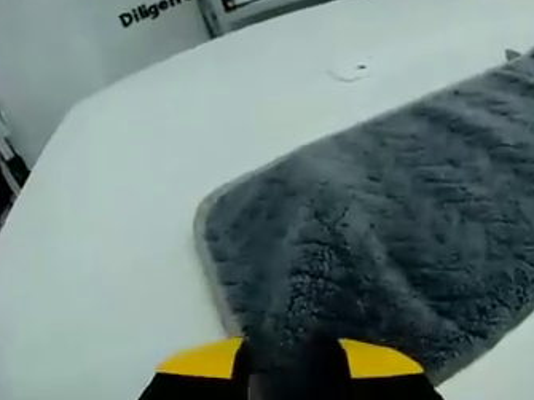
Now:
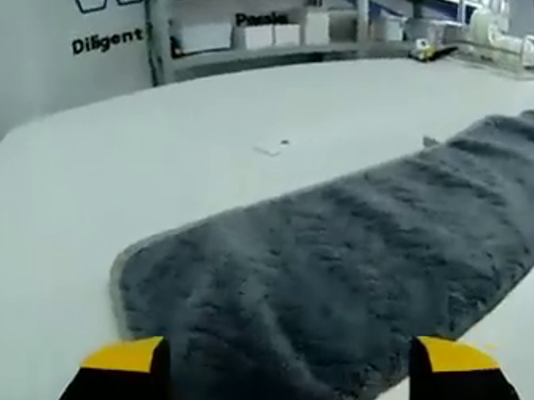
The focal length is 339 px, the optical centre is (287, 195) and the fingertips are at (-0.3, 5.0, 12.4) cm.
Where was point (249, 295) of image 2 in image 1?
[354, 226]
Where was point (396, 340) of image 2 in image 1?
[521, 269]
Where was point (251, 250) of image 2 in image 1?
[347, 177]
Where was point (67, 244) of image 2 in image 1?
[144, 205]
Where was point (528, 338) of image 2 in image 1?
out of view
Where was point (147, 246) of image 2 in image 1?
[231, 190]
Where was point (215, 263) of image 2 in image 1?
[310, 193]
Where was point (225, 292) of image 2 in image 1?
[326, 225]
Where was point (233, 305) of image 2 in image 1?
[337, 239]
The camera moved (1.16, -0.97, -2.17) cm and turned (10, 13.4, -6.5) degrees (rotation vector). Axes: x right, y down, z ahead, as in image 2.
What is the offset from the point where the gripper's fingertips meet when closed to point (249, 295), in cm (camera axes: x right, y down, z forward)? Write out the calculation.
In image 1: (354, 226)
Lens distortion: too large to triangulate
Depth ≈ 18.5 cm
Right of the camera ≈ -2.2 cm
Down from the camera ≈ 5.7 cm
Offset = (right, down, depth) − fingertips = (-2.2, 5.7, 18.5) − (-0.3, 5.0, 12.4) = (-1.9, 0.7, 6.1) cm
Would the fingertips close on that exact spot? no
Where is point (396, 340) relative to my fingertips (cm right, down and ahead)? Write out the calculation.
In image 1: (521, 269)
Lens distortion: too large to triangulate
Depth ≈ 15.3 cm
Right of the camera ≈ 5.5 cm
Down from the camera ≈ 7.3 cm
Offset = (right, down, depth) − fingertips = (5.5, 7.3, 15.3) − (-0.3, 5.0, 12.4) = (5.8, 2.3, 2.9) cm
Would the fingertips close on that exact spot? no
